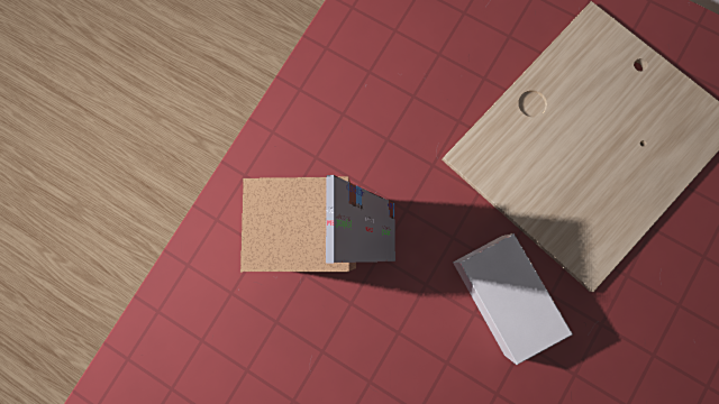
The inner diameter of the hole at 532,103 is 27 millimeters.
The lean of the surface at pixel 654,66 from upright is 90°.
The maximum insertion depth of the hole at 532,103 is 4 millimeters.
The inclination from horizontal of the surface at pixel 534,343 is 0°.
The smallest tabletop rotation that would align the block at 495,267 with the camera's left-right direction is 62°.
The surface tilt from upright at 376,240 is 17°.
